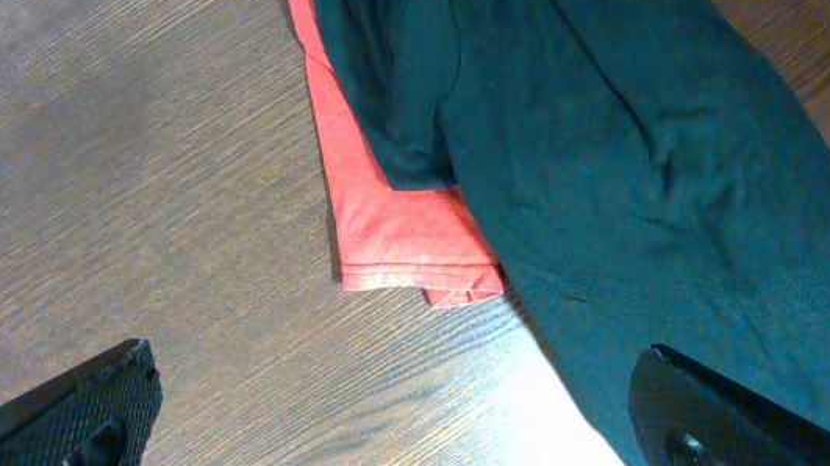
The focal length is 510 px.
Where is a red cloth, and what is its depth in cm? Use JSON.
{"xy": [410, 241], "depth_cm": 29.9}
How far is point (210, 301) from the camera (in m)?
0.301
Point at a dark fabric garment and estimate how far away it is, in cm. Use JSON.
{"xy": [540, 57], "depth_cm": 28.9}
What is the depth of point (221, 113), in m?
0.312
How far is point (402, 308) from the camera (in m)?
0.306
